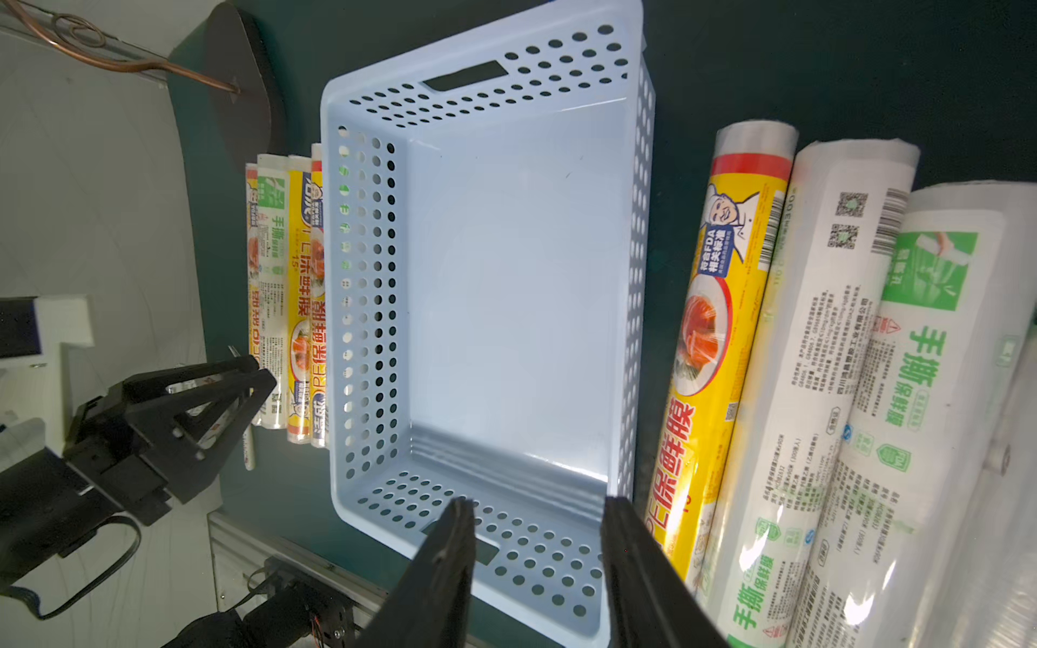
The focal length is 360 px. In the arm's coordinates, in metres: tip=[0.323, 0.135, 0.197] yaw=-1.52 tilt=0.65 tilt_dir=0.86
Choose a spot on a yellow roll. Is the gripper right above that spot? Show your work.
Yellow roll: pixel (712, 348)
Going straight down, the gripper lands at: (660, 388)
Gap right in the image ≈ 0.034 m
Gap up in the image ≈ 0.032 m
Image right, in the arm's axes = (cos(yaw), sin(yaw)) = (cos(-1.52), sin(-1.52)) = (0.051, -0.999)
Image up, in the arm's axes = (-sin(yaw), cos(yaw)) = (0.999, 0.051)
Move = gap right · image right + gap up · image up = 0.034 · (0.051, -0.999) + 0.032 · (0.999, 0.051) = (0.034, -0.032) m
Target = tip + move = (0.323, 0.135) + (0.034, -0.032) = (0.357, 0.103) m
Distance to move = √(0.034² + (-0.032)²) = 0.047 m
Lined up (within 0.02 m)? 0.047 ≥ 0.02, so no
